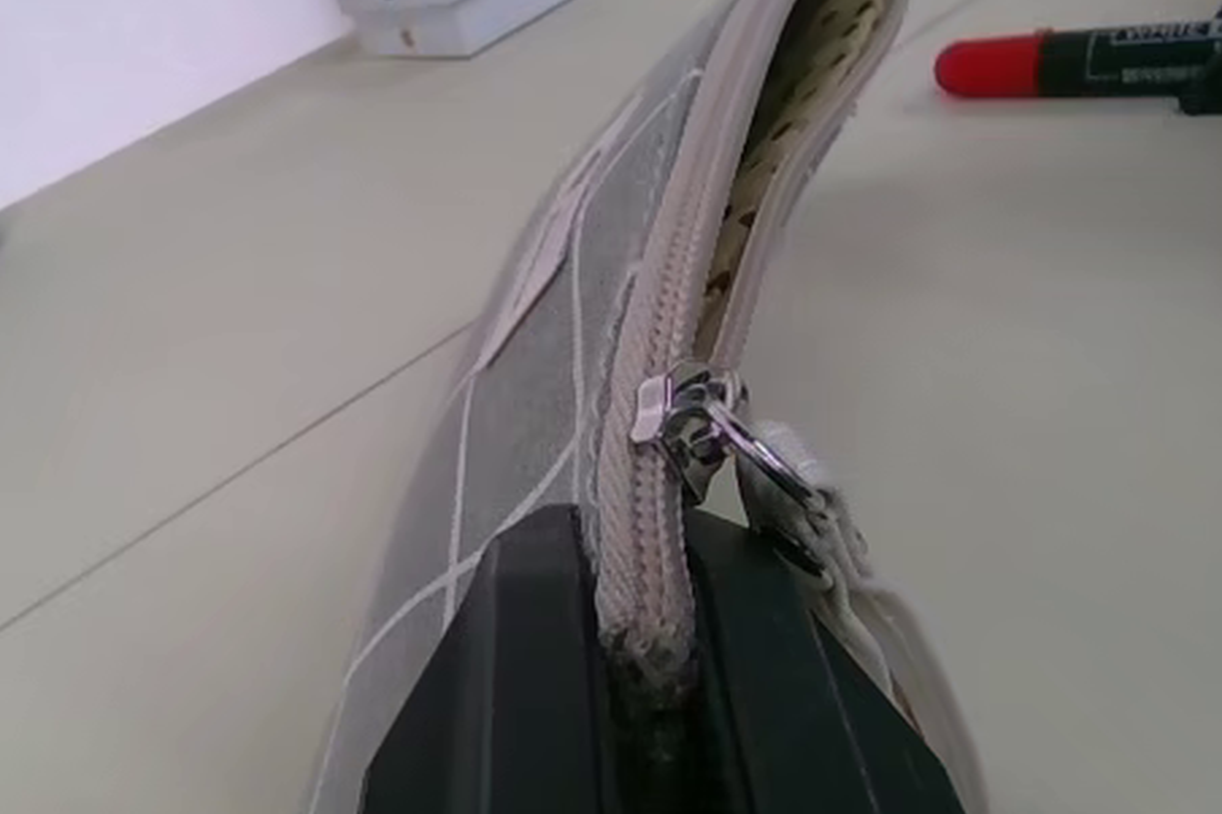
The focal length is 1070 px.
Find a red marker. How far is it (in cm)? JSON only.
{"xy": [1142, 58], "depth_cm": 28.8}
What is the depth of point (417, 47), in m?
0.553
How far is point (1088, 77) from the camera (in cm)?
30.0
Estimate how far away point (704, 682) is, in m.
0.067
